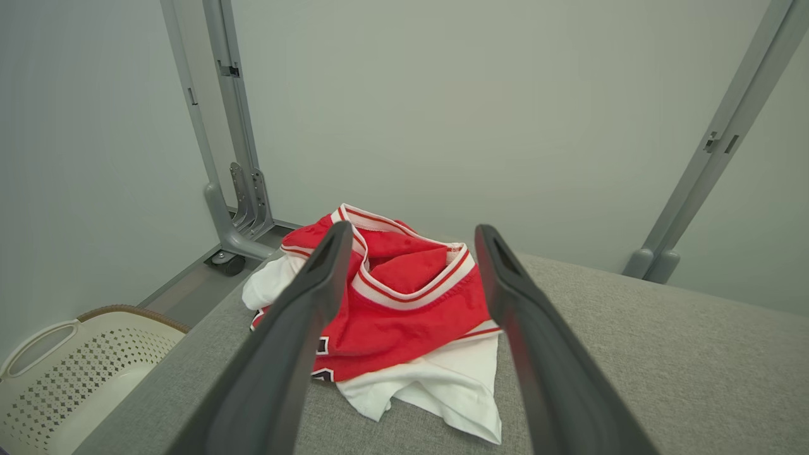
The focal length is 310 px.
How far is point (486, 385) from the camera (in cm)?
21.3
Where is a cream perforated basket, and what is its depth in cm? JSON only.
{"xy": [69, 366], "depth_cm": 41.9}
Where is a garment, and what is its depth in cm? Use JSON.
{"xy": [404, 309], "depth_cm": 23.3}
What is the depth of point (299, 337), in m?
0.070
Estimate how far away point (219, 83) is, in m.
0.616
